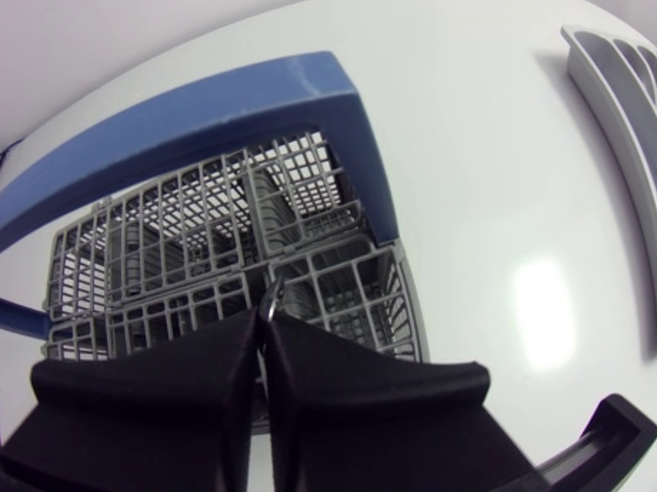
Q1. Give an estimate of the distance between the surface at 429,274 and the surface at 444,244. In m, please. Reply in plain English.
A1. Best guess: 0.028 m.

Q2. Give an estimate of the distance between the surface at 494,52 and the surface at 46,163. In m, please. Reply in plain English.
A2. Best guess: 0.431 m.

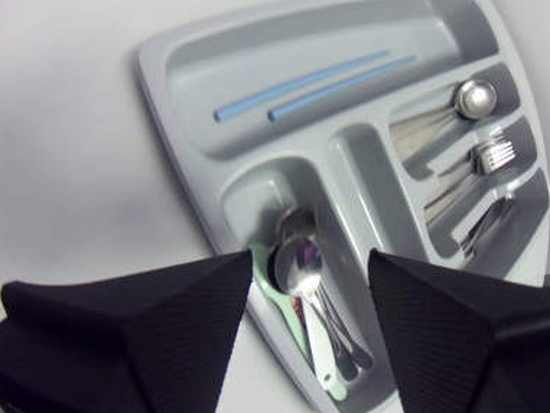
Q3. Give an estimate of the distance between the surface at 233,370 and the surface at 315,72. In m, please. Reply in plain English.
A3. Best guess: 0.217 m.

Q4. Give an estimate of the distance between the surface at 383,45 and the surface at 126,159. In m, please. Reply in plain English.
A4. Best guess: 0.238 m.

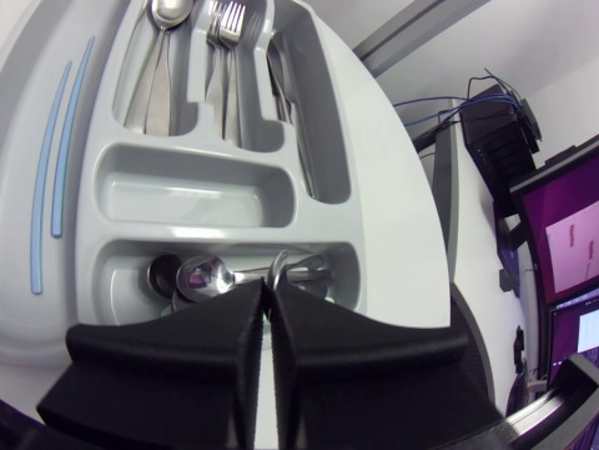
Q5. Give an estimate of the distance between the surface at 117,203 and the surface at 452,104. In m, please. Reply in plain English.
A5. Best guess: 1.021 m.

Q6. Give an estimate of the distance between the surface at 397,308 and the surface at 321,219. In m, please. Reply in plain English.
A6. Best guess: 0.172 m.

